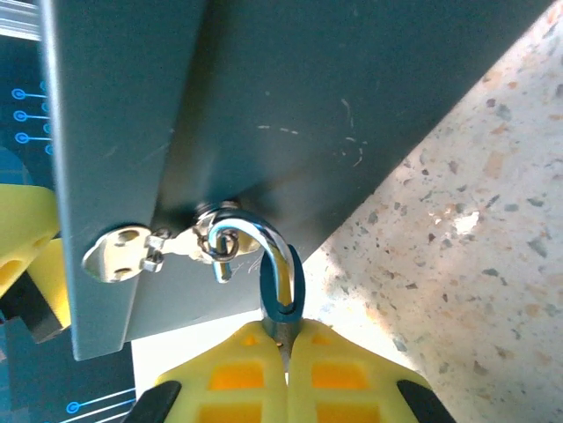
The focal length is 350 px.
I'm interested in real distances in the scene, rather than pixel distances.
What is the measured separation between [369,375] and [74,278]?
6.6cm

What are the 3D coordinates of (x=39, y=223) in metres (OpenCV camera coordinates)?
(-0.086, 0.003, 0.120)

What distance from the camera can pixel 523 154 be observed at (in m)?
0.064

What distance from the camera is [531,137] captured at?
6.3 centimetres

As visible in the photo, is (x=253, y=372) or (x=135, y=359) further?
(x=135, y=359)

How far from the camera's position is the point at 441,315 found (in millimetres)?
81

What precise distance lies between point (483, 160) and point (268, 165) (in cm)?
4.4

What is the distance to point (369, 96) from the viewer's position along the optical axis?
63mm

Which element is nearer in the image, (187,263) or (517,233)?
(517,233)

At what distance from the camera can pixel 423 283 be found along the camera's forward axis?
8.5cm

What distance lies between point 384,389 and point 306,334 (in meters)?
0.026

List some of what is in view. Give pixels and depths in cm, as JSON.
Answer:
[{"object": "painting-print box", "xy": [290, 97], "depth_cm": 5.7}, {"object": "small bluish-grey padlock", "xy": [283, 295], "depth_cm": 8.0}, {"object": "silvery latch", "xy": [119, 256], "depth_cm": 7.2}]

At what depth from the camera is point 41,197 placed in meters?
0.126

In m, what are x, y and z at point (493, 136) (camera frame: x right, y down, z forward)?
(0.042, -0.016, 0.068)

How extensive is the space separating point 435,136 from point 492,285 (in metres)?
0.035

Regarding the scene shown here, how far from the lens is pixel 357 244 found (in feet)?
0.338

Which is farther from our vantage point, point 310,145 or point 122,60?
point 310,145

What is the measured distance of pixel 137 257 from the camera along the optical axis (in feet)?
0.246
